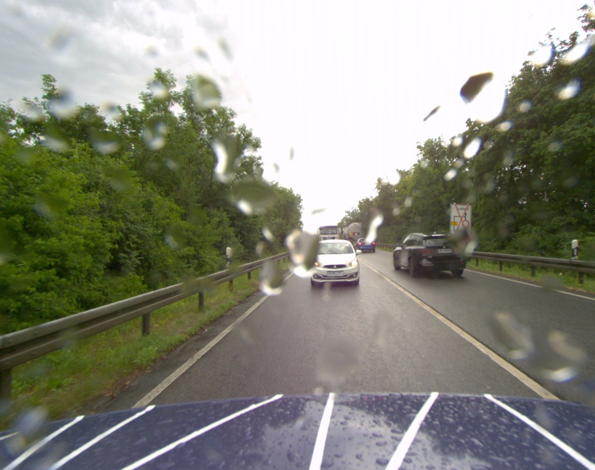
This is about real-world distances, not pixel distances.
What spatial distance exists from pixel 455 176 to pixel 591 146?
16257mm

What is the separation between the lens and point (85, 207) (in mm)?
6627

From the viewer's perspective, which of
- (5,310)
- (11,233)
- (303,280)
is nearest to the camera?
(5,310)

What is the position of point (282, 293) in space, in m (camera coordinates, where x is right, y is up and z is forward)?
(-0.38, -1.83, 9.46)

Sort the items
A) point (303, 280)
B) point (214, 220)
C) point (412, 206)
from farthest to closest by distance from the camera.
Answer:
point (412, 206), point (214, 220), point (303, 280)

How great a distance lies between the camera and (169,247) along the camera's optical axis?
38.0 ft

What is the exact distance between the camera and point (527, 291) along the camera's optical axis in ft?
24.9

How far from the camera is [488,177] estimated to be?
48.8ft

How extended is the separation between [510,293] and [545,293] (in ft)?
3.01

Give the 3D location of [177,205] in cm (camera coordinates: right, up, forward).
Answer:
(-549, 138, 1507)

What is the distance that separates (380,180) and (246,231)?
3060cm

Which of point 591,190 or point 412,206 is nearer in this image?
point 591,190

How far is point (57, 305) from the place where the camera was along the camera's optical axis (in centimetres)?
557

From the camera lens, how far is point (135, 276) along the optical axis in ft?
32.6

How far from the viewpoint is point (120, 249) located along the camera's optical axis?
31.5 ft

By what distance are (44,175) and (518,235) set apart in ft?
59.9

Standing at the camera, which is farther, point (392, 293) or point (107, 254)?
point (392, 293)

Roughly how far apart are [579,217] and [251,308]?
42.3 ft

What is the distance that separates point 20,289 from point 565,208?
17547mm

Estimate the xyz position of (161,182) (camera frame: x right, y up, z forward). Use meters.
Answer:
(-6.05, 2.36, 14.68)

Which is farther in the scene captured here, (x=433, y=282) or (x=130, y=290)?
(x=433, y=282)

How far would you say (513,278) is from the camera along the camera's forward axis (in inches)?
395

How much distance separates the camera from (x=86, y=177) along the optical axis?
31.9ft
